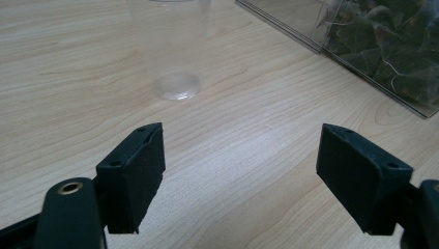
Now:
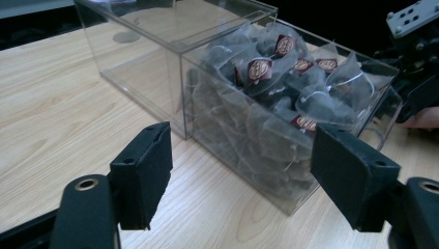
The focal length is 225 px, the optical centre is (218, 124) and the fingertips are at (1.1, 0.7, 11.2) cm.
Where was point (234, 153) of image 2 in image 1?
[378, 58]
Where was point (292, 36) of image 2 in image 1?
out of view
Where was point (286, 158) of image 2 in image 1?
out of view
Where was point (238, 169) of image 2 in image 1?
[374, 77]
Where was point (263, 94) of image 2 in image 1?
out of view
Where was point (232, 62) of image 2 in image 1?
out of view
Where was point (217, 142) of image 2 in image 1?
[359, 51]
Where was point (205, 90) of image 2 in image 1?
out of view
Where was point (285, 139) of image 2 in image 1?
out of view
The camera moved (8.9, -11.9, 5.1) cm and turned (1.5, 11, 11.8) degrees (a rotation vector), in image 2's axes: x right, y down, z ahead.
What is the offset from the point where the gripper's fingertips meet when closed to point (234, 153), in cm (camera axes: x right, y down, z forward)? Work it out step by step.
Match in image 1: (378, 58)
Lens distortion: small
With the camera's turn undone = (378, 58) rotated by (-1.5, -11, -11.8) degrees = (306, 47)
Parallax in y = 47 - 153 = -106 px
Pixels from centre = 47 - 124 = -77 px
Depth = (focal length * move down - pixels from centre * move ahead) / parallax = (225 * (-11.9) - (-77) * 5.1) / (-106) = (-2677.5 - (-392.7)) / (-106) = -2284.8 / (-106) = 21.6 cm
Right of the camera = (x - centre x) * depth / focal length = (234 - 218) * 21.6 / 225 = 1.5 cm
Down from the camera = (y - centre y) * depth / focal length = (153 - 124) * 21.6 / 225 = 2.8 cm
Offset = (right, down, depth) - fingertips = (1.5, 2.8, 21.6) - (1.1, 0.7, 11.2) = (0.4, 2.1, 10.4) cm
Between the fingers? no
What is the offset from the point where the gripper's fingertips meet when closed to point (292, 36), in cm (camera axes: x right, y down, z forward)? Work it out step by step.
Match in image 1: out of view, so can't triangulate
Depth ~ 22.2 cm
Right of the camera = (x - centre x) * depth / focal length = (292 - 218) * 22.2 / 225 = 7.3 cm
Down from the camera = (y - centre y) * depth / focal length = (36 - 124) * 22.2 / 225 = -8.7 cm
Offset = (right, down, depth) - fingertips = (7.3, -8.7, 22.2) - (1.1, 0.7, 11.2) = (6.2, -9.4, 11.0) cm
Between the fingers? no
